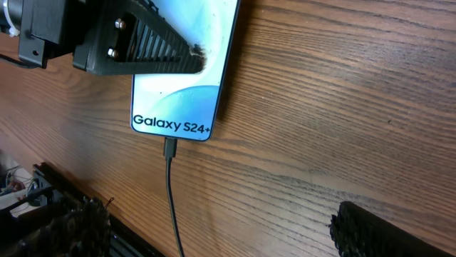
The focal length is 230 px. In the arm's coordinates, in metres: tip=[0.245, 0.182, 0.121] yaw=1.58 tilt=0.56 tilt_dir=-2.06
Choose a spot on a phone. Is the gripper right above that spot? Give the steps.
Phone: pixel (174, 98)
Spot straight below the gripper: (296, 144)
Error right in the picture ≈ -0.093 m
Error up in the picture ≈ 0.041 m
Picture right, in the arm's axes = (cos(yaw), sin(yaw)) = (cos(1.58), sin(1.58)) = (-0.009, 1.000)
Picture up, in the arm's axes = (-sin(yaw), cos(yaw)) = (-1.000, -0.009)
Move = error right × picture right + error up × picture up = -0.093 × (-0.009, 1.000) + 0.041 × (-1.000, -0.009) = (-0.040, -0.093) m
Target = tip + move = (0.245, 0.182) + (-0.040, -0.093) = (0.205, 0.089) m
Distance to move = √((-0.040)² + (-0.093)²) = 0.101 m
Lined up (within 0.02 m)? 0.101 ≥ 0.02, so no
